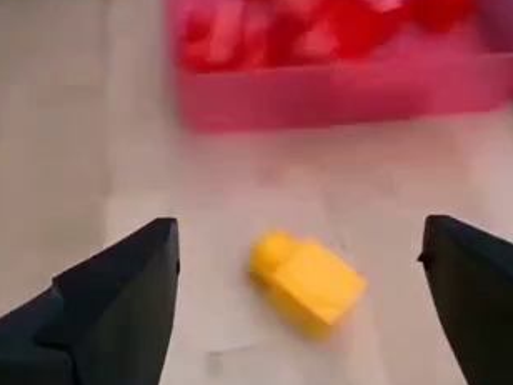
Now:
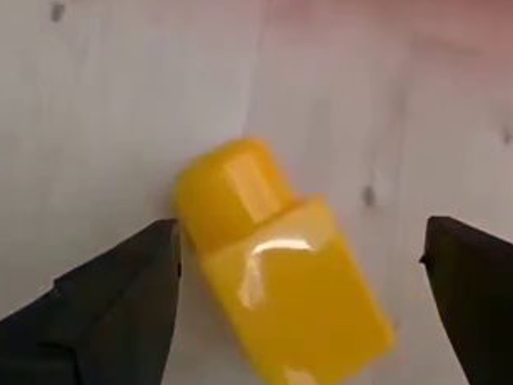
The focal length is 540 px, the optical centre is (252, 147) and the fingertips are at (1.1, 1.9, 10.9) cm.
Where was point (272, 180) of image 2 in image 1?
[286, 242]
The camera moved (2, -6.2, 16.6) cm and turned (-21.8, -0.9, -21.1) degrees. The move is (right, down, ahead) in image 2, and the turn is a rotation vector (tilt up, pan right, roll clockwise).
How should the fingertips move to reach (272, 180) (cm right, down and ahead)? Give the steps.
In image 1: (286, 242)
Lens distortion: small
Corrected for the turn = (286, 242) rotated by (21.8, 0.9, 21.1) degrees = (296, 46)
Disparity in y = 46 − 180 = -134 px
Pixels from centre = 46 − 147 = -101 px
Depth = (focal length × move down − pixels from centre × move ahead) / disparity = (540 × (-6.2) − (-101) × 16.6) / (-134) = (-3348 − (-1676.6)) / (-134) = -1671.4 / (-134) = 12.5 cm
Right of the camera = (x − centre x) × depth / focal length = (272 − 252) × 12.5 / 540 = 0.5 cm
Down from the camera = (y − centre y) × depth / focal length = (180 − 147) × 12.5 / 540 = 0.8 cm
Offset = (right, down, depth) − fingertips = (0.5, 0.8, 12.5) − (1.1, 1.9, 10.9) = (-0.6, -1.1, 1.6) cm
Between the fingers? no
